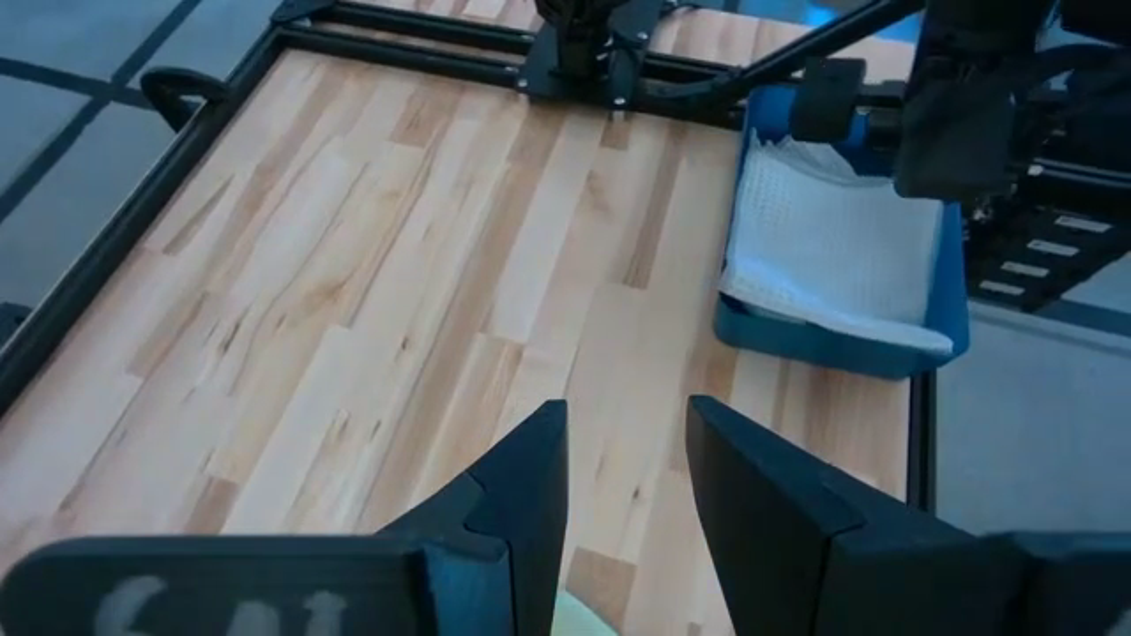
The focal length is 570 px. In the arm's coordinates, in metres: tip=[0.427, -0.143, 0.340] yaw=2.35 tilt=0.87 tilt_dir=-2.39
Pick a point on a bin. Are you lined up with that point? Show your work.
Bin: at (831, 340)
Spot straight below the gripper: (577, 589)
Offset right in the picture ≈ 0.196 m
Offset up in the picture ≈ 0.169 m
Picture right, in the arm's axes = (cos(yaw), sin(yaw)) = (cos(2.35), sin(2.35)) = (-0.703, 0.711)
Picture up, in the arm's axes = (-sin(yaw), cos(yaw)) = (-0.711, -0.703)
Move = offset right × picture right + offset up × picture up = 0.196 × (-0.703, 0.711) + 0.169 × (-0.711, -0.703) = (-0.258, 0.021) m
Target = tip + move = (0.427, -0.143) + (-0.258, 0.021) = (0.169, -0.122) m
Distance to move = √((-0.258)² + 0.021²) = 0.259 m
Lined up (within 0.02 m)? 0.259 ≥ 0.02, so no
